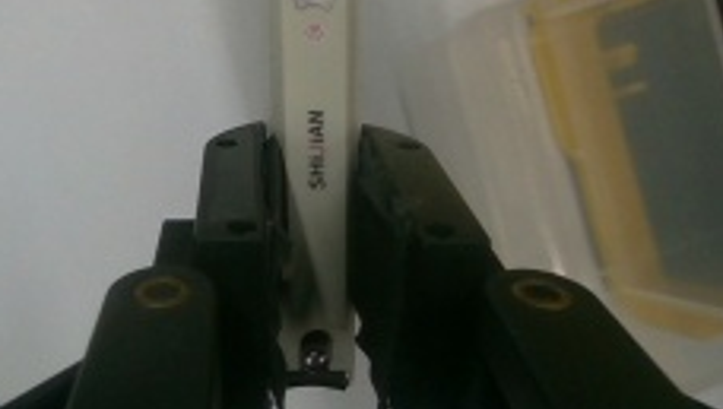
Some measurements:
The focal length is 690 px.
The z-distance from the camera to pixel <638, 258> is 30.0 centimetres.
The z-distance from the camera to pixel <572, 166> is 31.3 centimetres.
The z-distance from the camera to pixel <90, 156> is 24.7 centimetres.
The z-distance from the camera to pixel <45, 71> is 23.9 centimetres.
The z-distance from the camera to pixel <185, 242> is 8.8 centimetres.
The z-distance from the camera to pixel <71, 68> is 24.3 centimetres.
